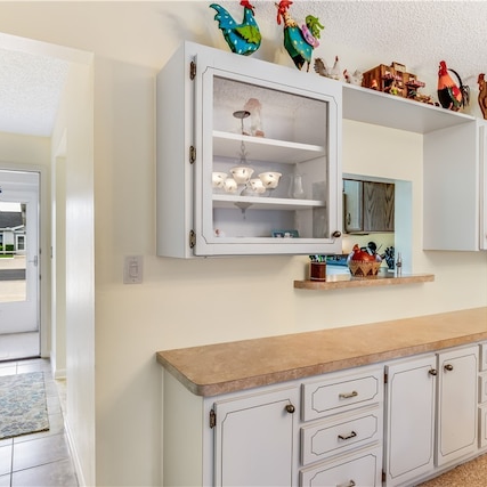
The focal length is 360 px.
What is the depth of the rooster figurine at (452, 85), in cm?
224.8
